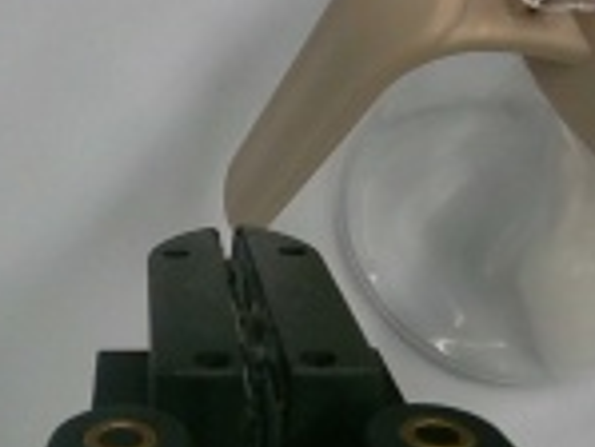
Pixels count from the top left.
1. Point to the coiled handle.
I can't tell, because I don't see any coiled handle.
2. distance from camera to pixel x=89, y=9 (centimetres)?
21.3 cm
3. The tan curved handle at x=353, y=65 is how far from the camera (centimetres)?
12.9 cm
